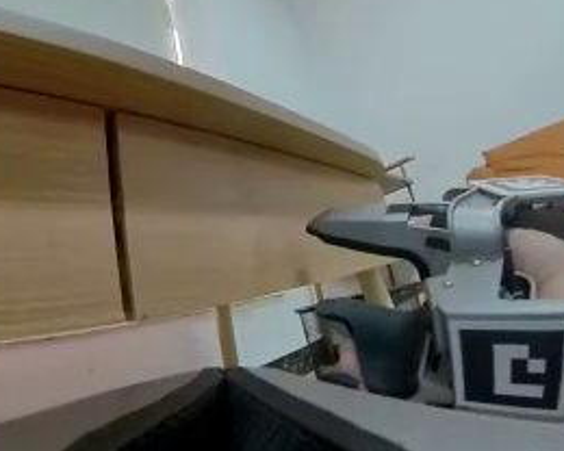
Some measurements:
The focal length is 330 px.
Quick one: depth of pixel (378,356)?
[a] 12.4 centimeters
[b] 19.3 centimeters
=> b
Pixel (18,348) — depth?
[a] 46.4 centimeters
[b] 98.7 centimeters
=> a
Estimate the distance from the camera to pixel (3,250).
[a] 20.2 centimeters
[b] 10.2 centimeters
[c] 5.1 centimeters
[d] 39.9 centimeters
=> b
